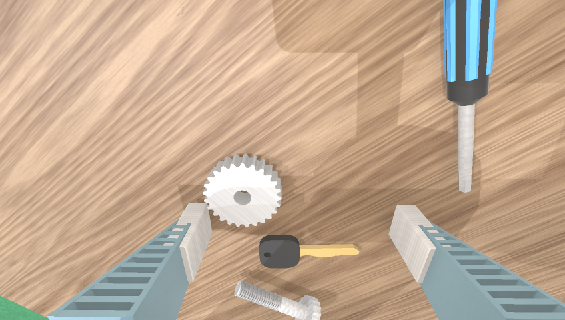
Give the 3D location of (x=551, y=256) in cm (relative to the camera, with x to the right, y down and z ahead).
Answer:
(15.1, 5.4, 12.8)

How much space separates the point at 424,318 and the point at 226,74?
7.69 inches

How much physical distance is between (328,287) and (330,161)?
8.8cm

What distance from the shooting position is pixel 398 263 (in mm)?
131

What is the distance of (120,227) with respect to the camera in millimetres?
117

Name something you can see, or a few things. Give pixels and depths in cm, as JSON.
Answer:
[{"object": "gear", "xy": [246, 181], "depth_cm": 9.4}, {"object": "key", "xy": [291, 251], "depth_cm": 12.0}, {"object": "bolt", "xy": [280, 302], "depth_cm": 12.8}, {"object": "screwdriver", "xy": [468, 69], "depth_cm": 7.2}]

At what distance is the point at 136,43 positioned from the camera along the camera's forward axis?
0.079 meters

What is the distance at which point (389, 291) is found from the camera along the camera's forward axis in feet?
0.467

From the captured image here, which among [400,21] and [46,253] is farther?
[46,253]

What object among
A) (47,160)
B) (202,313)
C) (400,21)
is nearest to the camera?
(400,21)

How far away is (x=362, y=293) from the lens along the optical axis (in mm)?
143

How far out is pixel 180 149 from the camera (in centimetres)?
9.7

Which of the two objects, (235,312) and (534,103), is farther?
(235,312)

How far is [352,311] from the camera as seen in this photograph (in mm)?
152

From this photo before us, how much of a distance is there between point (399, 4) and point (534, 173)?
99mm

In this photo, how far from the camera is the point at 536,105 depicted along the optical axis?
8.9 centimetres

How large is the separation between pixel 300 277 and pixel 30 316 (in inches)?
74.61

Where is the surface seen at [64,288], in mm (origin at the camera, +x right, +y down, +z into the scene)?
(-133, 78, 139)
